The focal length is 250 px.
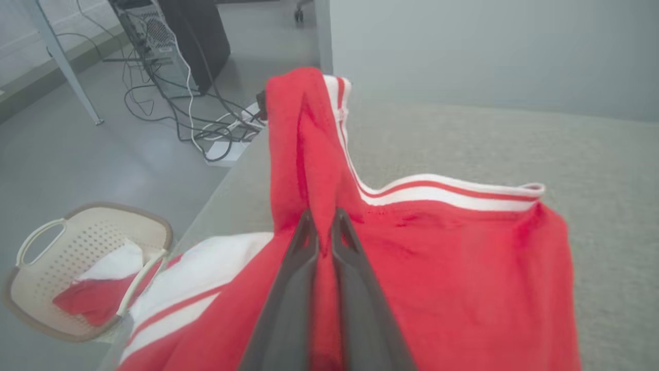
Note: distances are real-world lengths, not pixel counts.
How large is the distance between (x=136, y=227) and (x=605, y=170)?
2.532 feet

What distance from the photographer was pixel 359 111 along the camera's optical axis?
298mm

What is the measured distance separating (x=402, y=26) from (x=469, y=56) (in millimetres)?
139

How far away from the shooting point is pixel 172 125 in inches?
41.09

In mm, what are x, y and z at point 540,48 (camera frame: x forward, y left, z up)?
(427, -370, 228)

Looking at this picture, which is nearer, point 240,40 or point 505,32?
point 505,32

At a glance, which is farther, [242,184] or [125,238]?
[125,238]

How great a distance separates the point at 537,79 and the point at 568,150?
0.35 m

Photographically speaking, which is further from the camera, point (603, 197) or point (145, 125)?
point (145, 125)

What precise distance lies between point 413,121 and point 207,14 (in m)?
1.35

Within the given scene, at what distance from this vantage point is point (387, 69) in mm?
537

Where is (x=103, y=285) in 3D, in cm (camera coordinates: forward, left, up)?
(52.1, 47.2, -22.2)

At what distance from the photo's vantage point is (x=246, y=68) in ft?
4.70

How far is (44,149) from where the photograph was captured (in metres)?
1.03

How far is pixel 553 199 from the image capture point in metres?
0.18

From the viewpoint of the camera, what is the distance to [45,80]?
1.23 meters

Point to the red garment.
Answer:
(452,257)

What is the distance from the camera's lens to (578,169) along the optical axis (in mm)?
199
